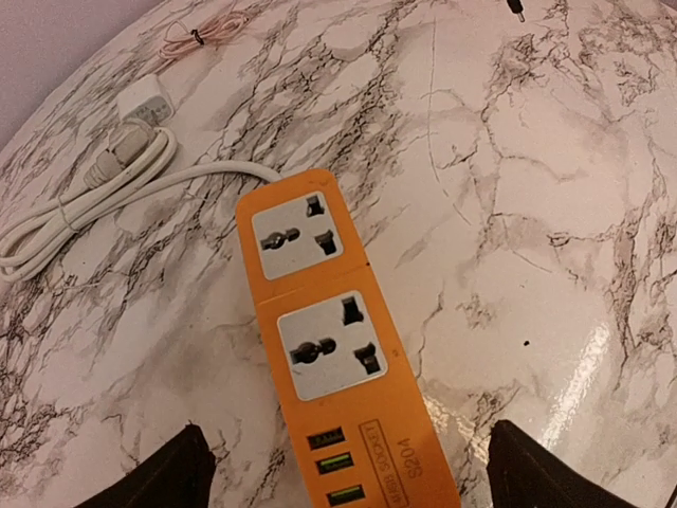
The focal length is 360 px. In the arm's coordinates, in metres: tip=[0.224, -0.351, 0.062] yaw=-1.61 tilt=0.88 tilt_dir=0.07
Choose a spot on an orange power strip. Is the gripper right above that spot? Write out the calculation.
Orange power strip: at (365, 443)
Where the gripper would land: (356, 443)
Error right in the image ~ 0.003 m
Error up in the image ~ -0.001 m
Image right, in the arm's axes = (cos(yaw), sin(yaw)) = (cos(-1.61), sin(-1.61)) = (-0.039, -0.999)
Image up, in the arm's axes = (-sin(yaw), cos(yaw)) = (0.999, -0.039)
Move = error right * image right + error up * image up = 0.003 * (-0.039, -0.999) + (-0.001) * (0.999, -0.039) = (-0.001, -0.003) m
Target = tip + move = (0.224, -0.351) + (-0.001, -0.003) = (0.223, -0.354) m
Distance to move = sqrt((-0.001)**2 + (-0.003)**2) = 0.003 m
Lined up (within 0.02 m)? 0.003 < 0.02, so yes
